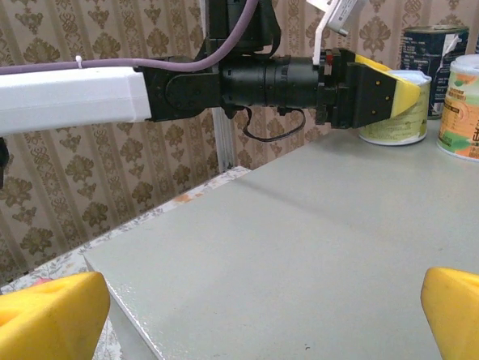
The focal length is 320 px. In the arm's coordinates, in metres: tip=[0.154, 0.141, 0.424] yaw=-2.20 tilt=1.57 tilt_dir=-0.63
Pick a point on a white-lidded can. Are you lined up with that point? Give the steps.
White-lidded can: pixel (405, 129)
Spot straight below the gripper: below the image
Error right in the image ~ 0.150 m
Error up in the image ~ 0.243 m
Image right, in the arm's axes = (cos(yaw), sin(yaw)) = (cos(-2.20), sin(-2.20)) = (-0.589, -0.808)
Image up, in the arm's axes = (-sin(yaw), cos(yaw)) = (0.808, -0.589)
Move = error right * image right + error up * image up = 0.150 * (-0.589, -0.808) + 0.243 * (0.808, -0.589) = (0.108, -0.264) m
Target = tip + move = (0.154, 0.141) + (0.108, -0.264) = (0.262, -0.123) m
Length of the move = sqrt(0.108**2 + (-0.264)**2) = 0.285 m
Lined up (within 0.02 m)? 0.285 >= 0.02, so no
